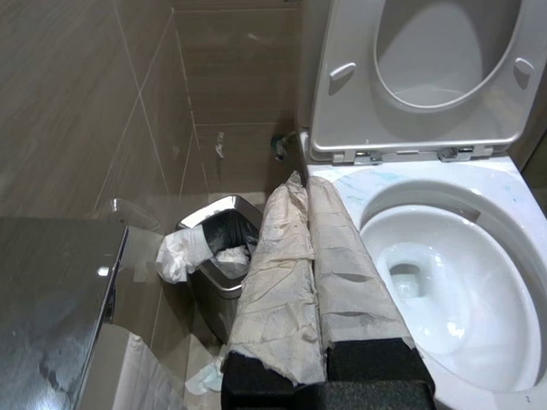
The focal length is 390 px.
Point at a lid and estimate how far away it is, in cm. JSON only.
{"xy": [434, 56], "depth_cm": 64.3}
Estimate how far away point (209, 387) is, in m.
0.896
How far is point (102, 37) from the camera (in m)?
0.482
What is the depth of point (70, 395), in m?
0.201
